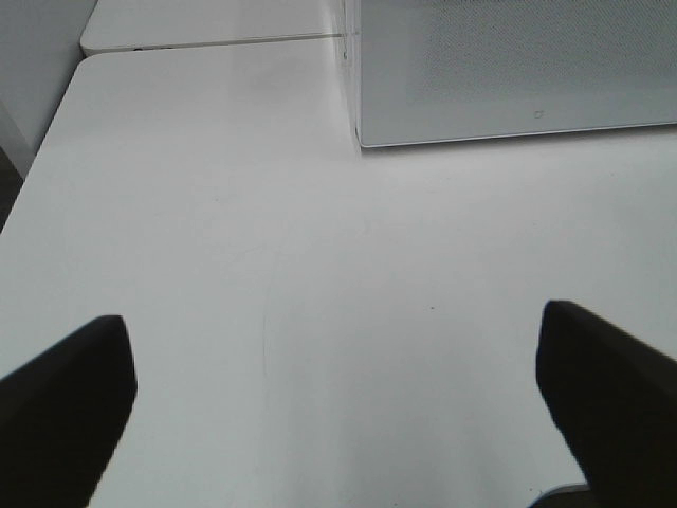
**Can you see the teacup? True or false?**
false

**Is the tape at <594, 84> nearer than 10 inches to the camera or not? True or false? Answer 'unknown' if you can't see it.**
unknown

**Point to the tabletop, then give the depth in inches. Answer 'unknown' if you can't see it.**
<212, 213>, 19.9 inches

